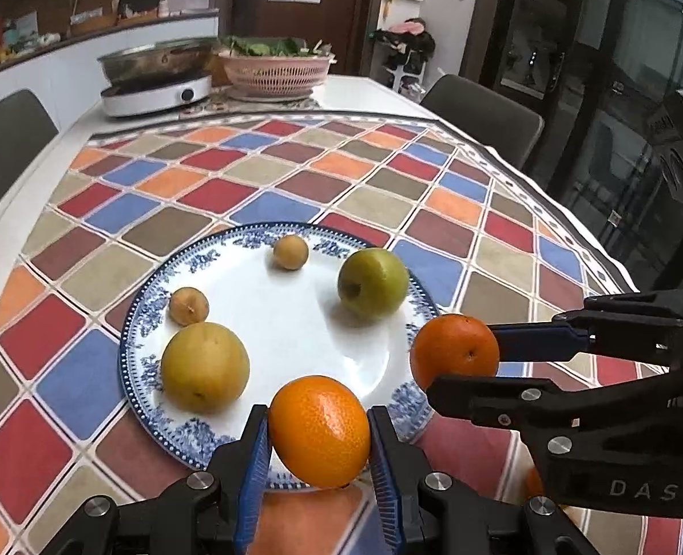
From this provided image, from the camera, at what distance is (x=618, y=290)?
1.199 feet

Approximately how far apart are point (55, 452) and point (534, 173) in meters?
1.869

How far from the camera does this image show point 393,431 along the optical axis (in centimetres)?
10.1

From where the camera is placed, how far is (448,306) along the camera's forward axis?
27.9 centimetres

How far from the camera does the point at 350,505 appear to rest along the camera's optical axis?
0.510 ft

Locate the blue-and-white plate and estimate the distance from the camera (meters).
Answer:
[151, 316], 0.215 meters

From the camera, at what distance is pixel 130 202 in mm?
339

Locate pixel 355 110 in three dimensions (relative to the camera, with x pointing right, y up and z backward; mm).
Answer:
(34, 359, -695)

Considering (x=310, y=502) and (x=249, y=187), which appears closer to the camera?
(x=310, y=502)

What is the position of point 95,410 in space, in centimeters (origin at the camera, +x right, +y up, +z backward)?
(-15.2, -7.7, -16.7)

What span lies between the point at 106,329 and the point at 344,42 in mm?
2466

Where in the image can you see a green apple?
(373,282)

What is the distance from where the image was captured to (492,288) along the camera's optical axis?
12.16 inches

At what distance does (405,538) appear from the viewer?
60mm

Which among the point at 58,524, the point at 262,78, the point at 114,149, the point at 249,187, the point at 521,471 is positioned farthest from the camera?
the point at 262,78

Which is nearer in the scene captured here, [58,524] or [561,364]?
[58,524]

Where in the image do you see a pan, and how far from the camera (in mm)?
(159,60), 515 mm

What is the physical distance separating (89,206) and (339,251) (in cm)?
30.0

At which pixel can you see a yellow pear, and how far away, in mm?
[204, 367], 159 mm

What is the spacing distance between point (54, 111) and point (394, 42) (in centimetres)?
190.6

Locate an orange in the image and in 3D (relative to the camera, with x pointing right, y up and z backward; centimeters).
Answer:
(320, 430), at (-0.6, -4.5, -9.7)

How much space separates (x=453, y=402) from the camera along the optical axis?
0.414 feet

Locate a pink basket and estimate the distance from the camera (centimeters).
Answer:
[274, 72], 59.8 centimeters
